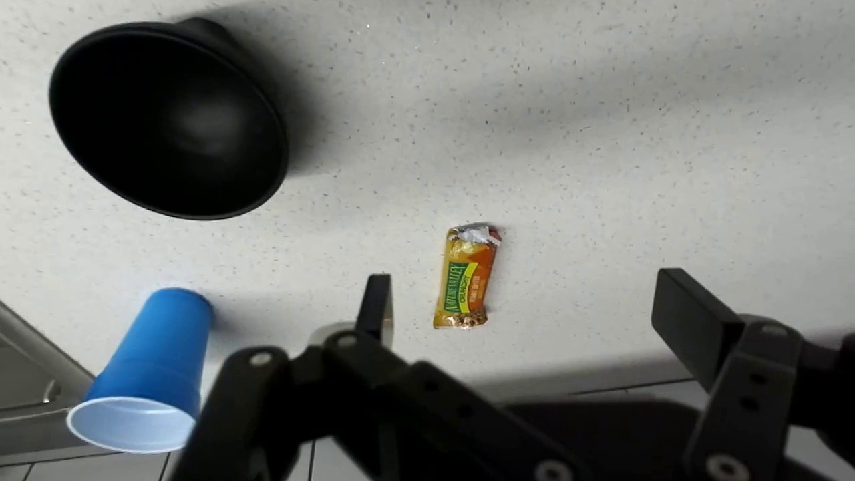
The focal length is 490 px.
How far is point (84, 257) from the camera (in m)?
0.415
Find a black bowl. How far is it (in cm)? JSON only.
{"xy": [170, 125], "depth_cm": 32.0}
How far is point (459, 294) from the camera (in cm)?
43.7
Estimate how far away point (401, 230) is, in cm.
41.5
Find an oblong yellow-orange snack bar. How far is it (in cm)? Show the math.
Pixel: (473, 239)
Endpoints: (442, 273), (487, 280)
Apparent size = sqrt((487 - 442)^2 + (280 - 273)^2) = 46 px
Actual size: about 4.0 cm
Depth = focal length * actual size / apparent size = 490 * 4.0 / 46 = 42.6 cm
